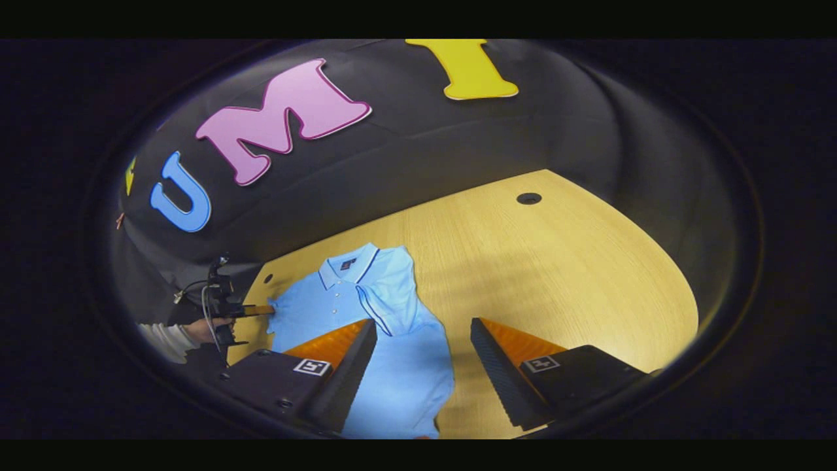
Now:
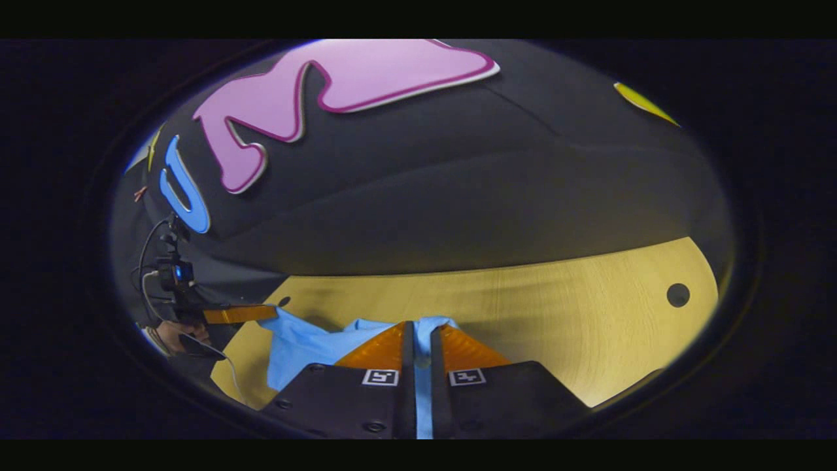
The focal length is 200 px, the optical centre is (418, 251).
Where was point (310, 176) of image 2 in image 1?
[299, 167]
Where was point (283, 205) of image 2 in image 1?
[278, 188]
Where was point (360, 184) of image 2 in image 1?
[326, 168]
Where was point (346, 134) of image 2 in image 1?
[319, 145]
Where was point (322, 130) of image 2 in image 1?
[307, 144]
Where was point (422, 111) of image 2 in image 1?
[351, 131]
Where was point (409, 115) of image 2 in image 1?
[346, 134]
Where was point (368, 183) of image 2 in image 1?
[330, 166]
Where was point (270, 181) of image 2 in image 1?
[271, 174]
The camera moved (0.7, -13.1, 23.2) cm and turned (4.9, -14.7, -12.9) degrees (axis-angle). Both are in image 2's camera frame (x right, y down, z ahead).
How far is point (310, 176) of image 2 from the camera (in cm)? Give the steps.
Same point in image 1: (299, 167)
Lens distortion: too large to triangulate
Depth ≈ 20.3 cm
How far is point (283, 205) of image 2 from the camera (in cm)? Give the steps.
Same point in image 1: (278, 188)
Lens distortion: too large to triangulate
Depth ≈ 25.1 cm
